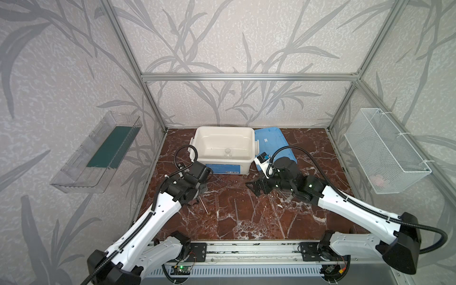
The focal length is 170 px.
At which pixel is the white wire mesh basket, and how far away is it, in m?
(391, 163), 0.642 m
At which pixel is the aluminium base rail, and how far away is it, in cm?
(286, 253), 78.6 cm
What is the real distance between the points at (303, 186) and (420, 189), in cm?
50.7
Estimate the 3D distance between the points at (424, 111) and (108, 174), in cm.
117.8
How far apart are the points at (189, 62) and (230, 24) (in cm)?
28.0
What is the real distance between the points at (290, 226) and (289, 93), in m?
0.74
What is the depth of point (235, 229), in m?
0.82
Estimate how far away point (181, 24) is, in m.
0.79
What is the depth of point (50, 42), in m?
0.53
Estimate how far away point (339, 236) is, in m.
0.62
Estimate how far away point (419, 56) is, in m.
0.67
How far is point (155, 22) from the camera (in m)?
0.79
